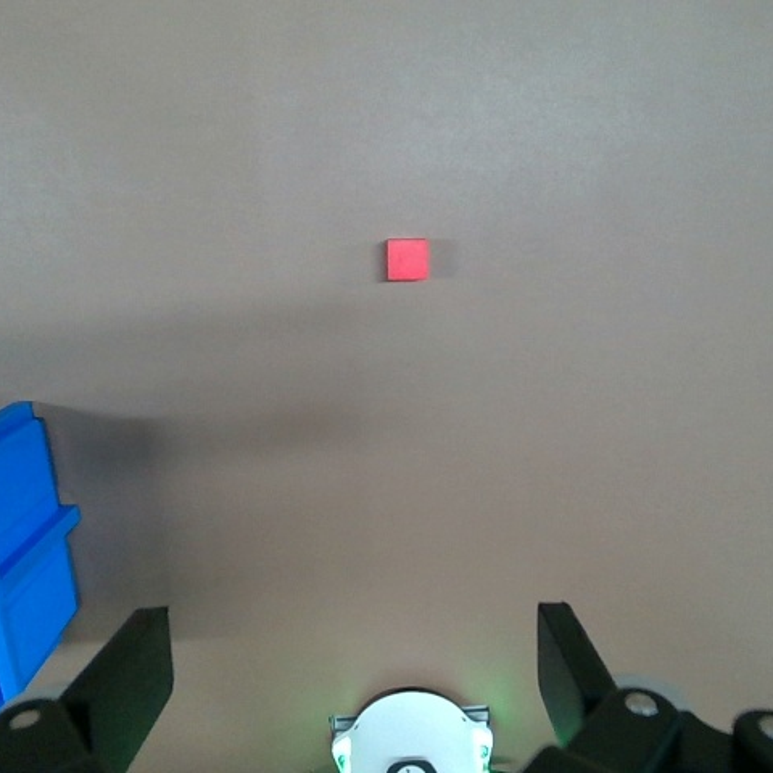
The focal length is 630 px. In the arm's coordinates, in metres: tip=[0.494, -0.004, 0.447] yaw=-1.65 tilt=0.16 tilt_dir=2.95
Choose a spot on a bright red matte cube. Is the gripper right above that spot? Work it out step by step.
Bright red matte cube: at (405, 253)
Spot straight below the gripper: (389, 325)
Gap right in the image ~ 0.015 m
Gap up in the image ~ 0.069 m
Image right, in the arm's axes = (cos(yaw), sin(yaw)) = (cos(-1.65), sin(-1.65)) = (-0.079, -0.997)
Image up, in the arm's axes = (-sin(yaw), cos(yaw)) = (0.997, -0.079)
Move = gap right * image right + gap up * image up = 0.015 * (-0.079, -0.997) + 0.069 * (0.997, -0.079) = (0.068, -0.020) m
Target = tip + move = (0.494, -0.004) + (0.068, -0.020) = (0.562, -0.024) m
Distance to move = sqrt(0.068**2 + (-0.020)**2) = 0.071 m
Lined up (within 0.02 m)? 0.071 >= 0.02, so no
